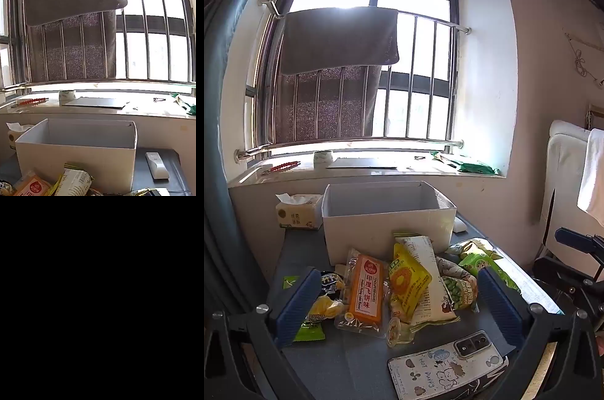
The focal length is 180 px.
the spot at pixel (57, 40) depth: 108 cm
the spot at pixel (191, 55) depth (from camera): 101 cm
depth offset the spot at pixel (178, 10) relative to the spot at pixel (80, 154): 63 cm
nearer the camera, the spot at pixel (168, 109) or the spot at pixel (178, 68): the spot at pixel (168, 109)
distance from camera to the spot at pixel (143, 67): 103 cm
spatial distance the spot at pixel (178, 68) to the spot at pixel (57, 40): 76 cm
